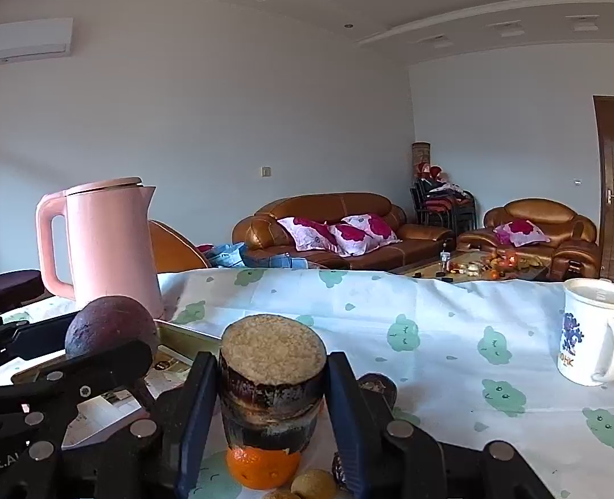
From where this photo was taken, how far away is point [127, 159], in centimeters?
About 232.8 centimeters.
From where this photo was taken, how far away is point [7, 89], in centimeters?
About 161.8 centimeters.
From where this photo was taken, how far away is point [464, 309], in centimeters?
About 42.4 centimeters.
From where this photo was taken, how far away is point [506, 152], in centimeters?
About 365.2 centimeters.
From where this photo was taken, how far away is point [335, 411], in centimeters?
About 9.4 centimeters.
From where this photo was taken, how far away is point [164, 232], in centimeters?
About 150.6 centimeters.
